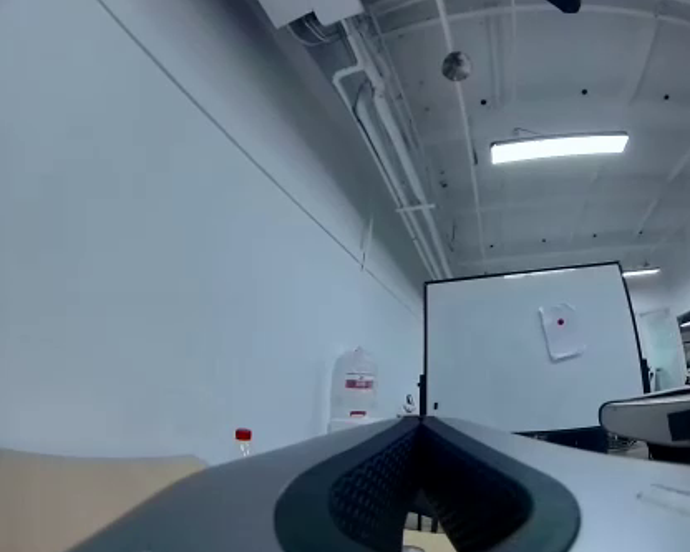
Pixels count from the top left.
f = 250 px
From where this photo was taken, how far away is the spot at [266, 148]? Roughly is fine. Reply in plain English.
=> Roughly 4 feet from the viewpoint.
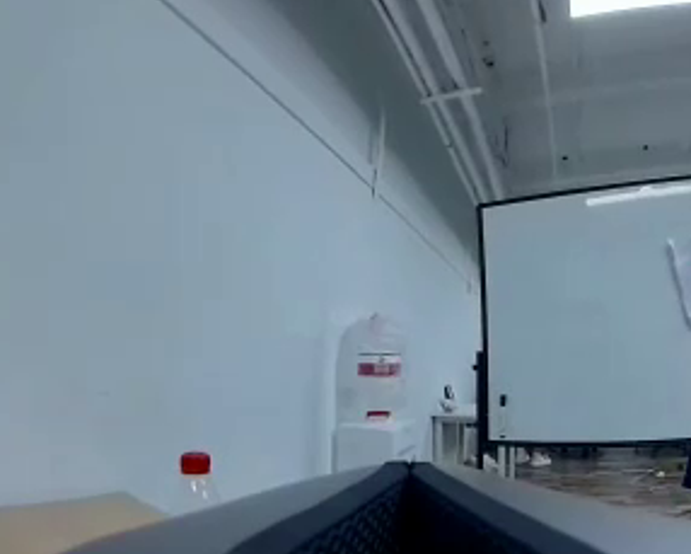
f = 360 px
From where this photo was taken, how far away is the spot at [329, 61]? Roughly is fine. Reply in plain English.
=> Roughly 6 feet from the viewpoint.
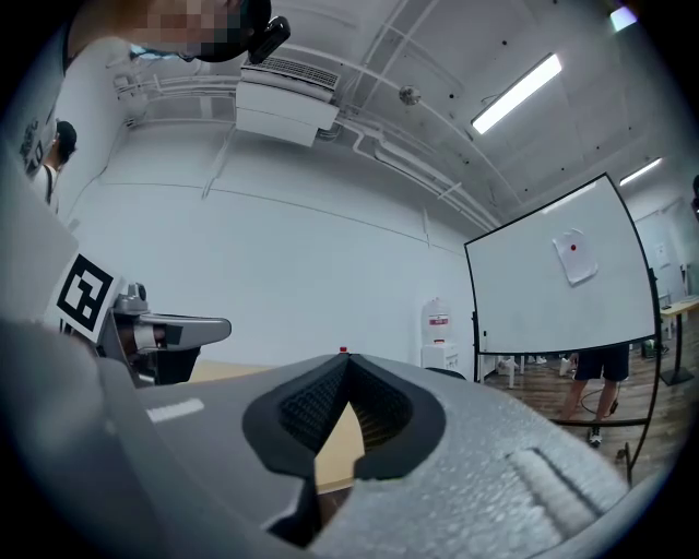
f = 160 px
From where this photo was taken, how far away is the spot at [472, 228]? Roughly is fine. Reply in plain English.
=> Roughly 9 feet from the viewpoint.
